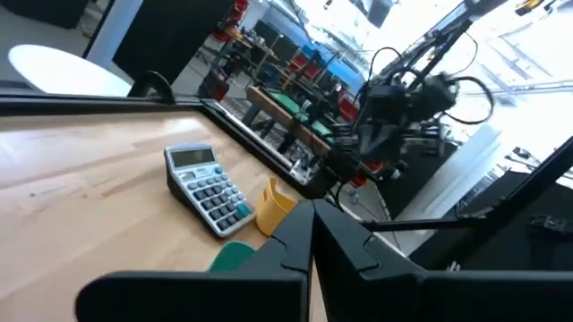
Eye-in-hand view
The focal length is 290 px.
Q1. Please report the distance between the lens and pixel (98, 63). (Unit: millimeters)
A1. From where the picture was taken, pixel (98, 63) is about 2215 millimeters away.

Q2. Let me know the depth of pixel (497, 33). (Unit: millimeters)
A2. The z-distance from the camera to pixel (497, 33) is 3949 millimeters.

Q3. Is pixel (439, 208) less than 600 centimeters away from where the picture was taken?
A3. Yes

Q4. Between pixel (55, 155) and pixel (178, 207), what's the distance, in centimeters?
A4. The straight-line distance between pixel (55, 155) and pixel (178, 207) is 14.7 centimeters.

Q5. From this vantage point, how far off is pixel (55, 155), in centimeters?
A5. Measured from the camera, pixel (55, 155) is 31.9 centimeters away.

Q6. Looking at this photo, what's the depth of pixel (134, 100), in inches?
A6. The camera sees pixel (134, 100) at a depth of 20.7 inches.

